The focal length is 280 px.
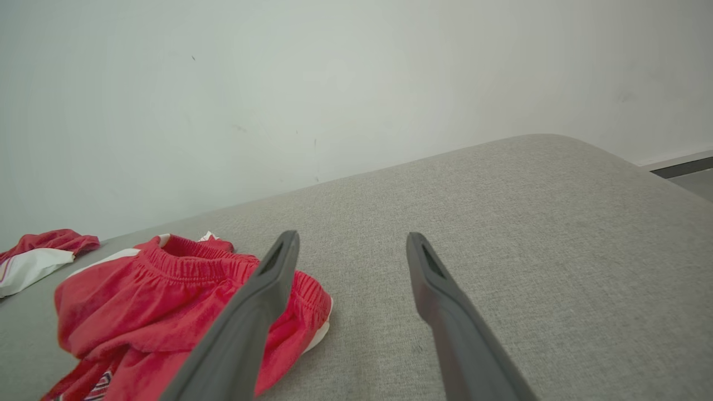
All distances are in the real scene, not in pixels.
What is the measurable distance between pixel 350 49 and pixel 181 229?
0.449 meters

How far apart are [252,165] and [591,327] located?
0.674 meters

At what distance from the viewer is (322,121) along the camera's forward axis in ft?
2.049

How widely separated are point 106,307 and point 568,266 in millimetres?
320

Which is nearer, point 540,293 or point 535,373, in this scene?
point 535,373

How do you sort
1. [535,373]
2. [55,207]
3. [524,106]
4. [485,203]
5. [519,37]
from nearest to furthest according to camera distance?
1. [535,373]
2. [485,203]
3. [519,37]
4. [524,106]
5. [55,207]

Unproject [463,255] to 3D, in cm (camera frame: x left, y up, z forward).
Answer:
(-8.8, -4.5, 22.4)

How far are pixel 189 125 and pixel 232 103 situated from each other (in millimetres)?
120

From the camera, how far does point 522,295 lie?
0.183m

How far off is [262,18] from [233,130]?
24.2cm

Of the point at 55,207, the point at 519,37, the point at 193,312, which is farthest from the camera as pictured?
the point at 55,207

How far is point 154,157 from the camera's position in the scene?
667 millimetres

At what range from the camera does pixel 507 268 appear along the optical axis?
0.666ft

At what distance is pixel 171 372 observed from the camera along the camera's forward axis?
0.531 ft

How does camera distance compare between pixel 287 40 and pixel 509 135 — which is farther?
pixel 509 135

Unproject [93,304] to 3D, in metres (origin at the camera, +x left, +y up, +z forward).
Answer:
(0.183, -0.073, 0.184)

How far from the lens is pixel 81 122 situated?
0.621m

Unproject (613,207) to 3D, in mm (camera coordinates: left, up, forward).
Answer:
(-220, -7, 228)

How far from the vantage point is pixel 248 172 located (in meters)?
0.690

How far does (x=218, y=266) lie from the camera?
7.56 inches

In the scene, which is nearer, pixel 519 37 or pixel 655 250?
pixel 655 250

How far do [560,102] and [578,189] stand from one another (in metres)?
0.473

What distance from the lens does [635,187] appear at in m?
0.243
